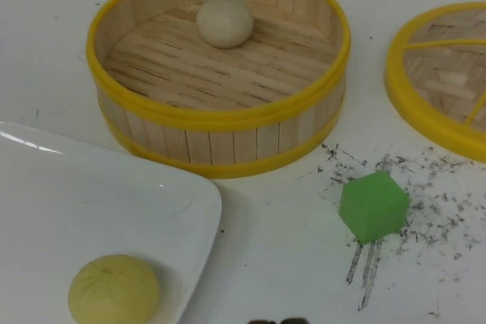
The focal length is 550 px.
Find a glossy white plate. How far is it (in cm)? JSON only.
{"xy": [33, 201], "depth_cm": 42.9}
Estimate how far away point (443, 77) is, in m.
0.485
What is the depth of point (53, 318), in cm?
36.4
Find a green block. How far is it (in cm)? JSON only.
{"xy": [376, 201], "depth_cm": 38.3}
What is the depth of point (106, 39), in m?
0.482
